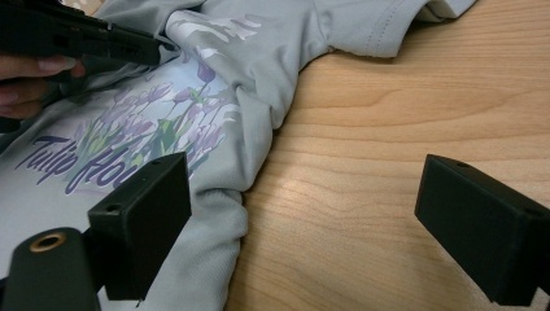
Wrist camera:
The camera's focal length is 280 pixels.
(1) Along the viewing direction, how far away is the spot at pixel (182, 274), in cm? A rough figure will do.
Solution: About 12 centimetres.
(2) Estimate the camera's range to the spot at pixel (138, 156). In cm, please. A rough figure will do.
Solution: About 19 centimetres.
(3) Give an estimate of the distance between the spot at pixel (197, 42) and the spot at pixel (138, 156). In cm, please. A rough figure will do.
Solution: About 9 centimetres.
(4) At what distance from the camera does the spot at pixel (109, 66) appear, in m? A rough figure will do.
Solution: About 0.27 metres.
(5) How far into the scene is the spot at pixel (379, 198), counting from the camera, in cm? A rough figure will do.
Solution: About 12 centimetres.
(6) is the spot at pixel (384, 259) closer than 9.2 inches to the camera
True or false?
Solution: True.
